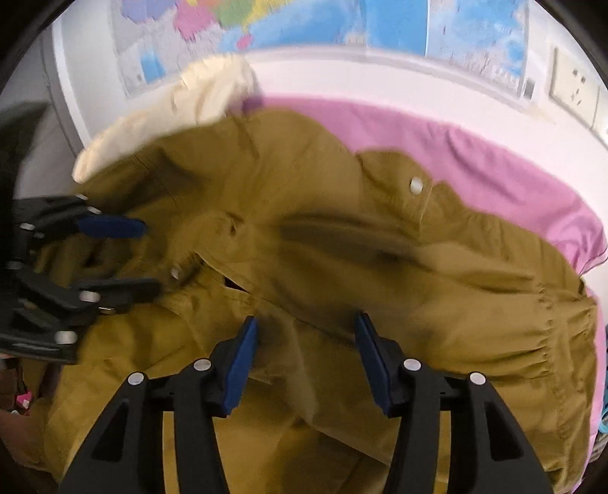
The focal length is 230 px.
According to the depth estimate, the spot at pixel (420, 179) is 7.2 inches from the camera.
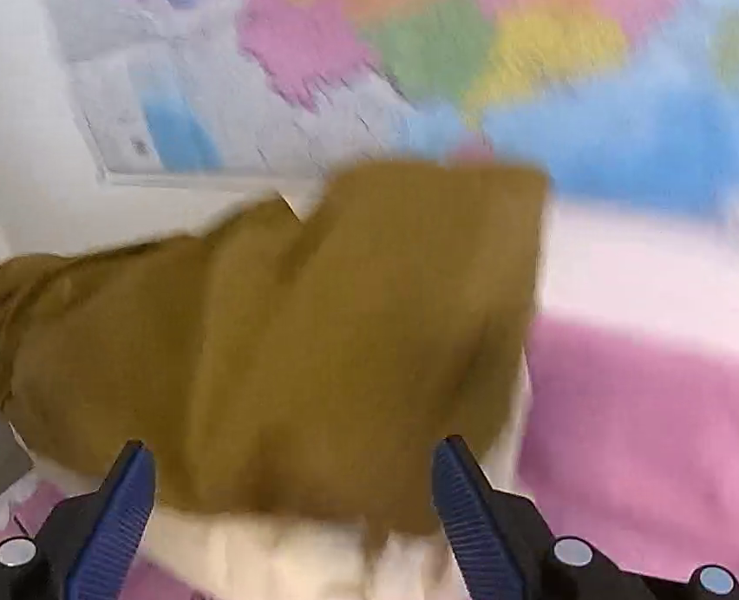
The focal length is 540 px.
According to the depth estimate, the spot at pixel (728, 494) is 10.5 inches from the camera.
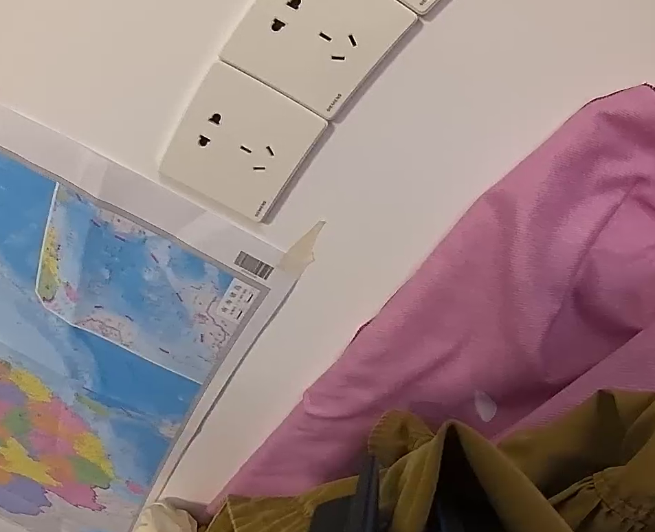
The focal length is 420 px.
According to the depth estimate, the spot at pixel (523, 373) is 10.7 inches from the camera.
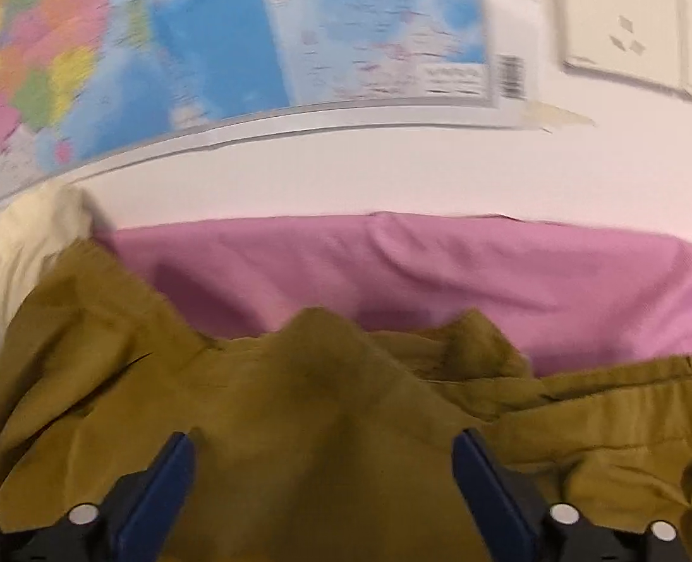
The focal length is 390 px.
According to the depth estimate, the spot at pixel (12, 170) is 14.1 inches from the camera.
